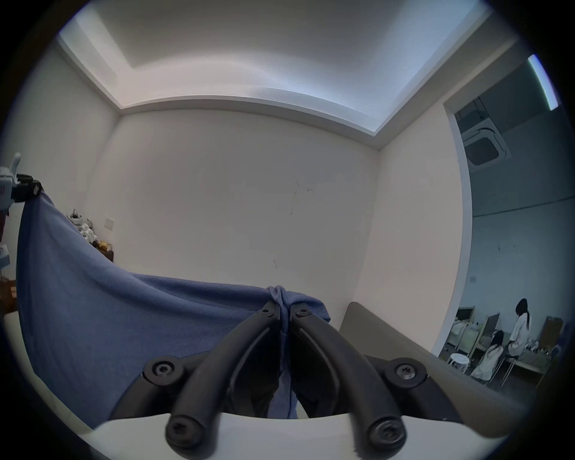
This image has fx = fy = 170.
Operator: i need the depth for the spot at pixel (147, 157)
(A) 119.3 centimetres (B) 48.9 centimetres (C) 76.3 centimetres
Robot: A
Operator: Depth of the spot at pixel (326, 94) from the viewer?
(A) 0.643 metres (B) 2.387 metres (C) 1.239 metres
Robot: C
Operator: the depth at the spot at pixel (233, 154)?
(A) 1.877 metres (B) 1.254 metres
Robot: B
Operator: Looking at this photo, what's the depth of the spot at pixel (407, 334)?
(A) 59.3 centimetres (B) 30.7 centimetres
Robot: A
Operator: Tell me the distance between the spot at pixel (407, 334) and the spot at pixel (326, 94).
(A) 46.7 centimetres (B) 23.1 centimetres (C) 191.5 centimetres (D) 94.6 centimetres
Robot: C
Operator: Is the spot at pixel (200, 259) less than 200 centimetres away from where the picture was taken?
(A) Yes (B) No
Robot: A
